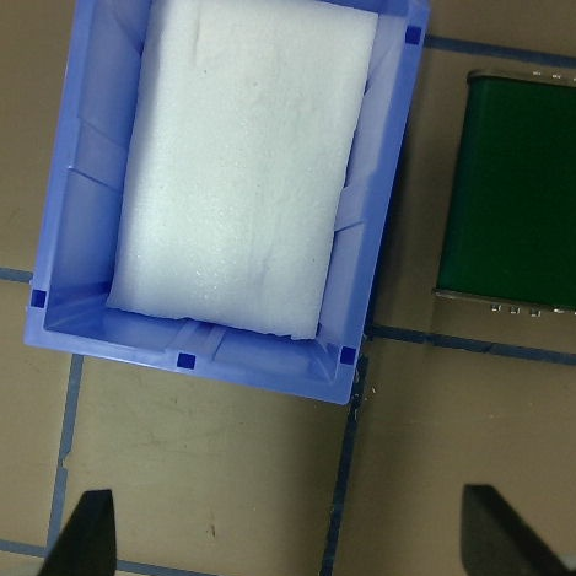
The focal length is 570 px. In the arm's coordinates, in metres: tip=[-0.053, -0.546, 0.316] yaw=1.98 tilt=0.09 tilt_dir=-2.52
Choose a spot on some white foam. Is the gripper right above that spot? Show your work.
White foam: pixel (253, 82)
Spot straight below the gripper: (268, 383)
Offset right in the image ≈ -0.004 m
Offset up in the image ≈ 0.213 m
Image right, in the arm's axes = (cos(yaw), sin(yaw)) = (cos(1.98), sin(1.98)) = (-0.398, 0.917)
Image up, in the arm's axes = (-sin(yaw), cos(yaw)) = (-0.917, -0.398)
Move = offset right × image right + offset up × image up = -0.004 × (-0.398, 0.917) + 0.213 × (-0.917, -0.398) = (-0.194, -0.088) m
New position = tip + move = (-0.053, -0.546) + (-0.194, -0.088) = (-0.247, -0.634) m
Distance to move = √((-0.194)² + (-0.088)²) = 0.213 m
Lined up (within 0.02 m)? 0.213 ≥ 0.02, so no
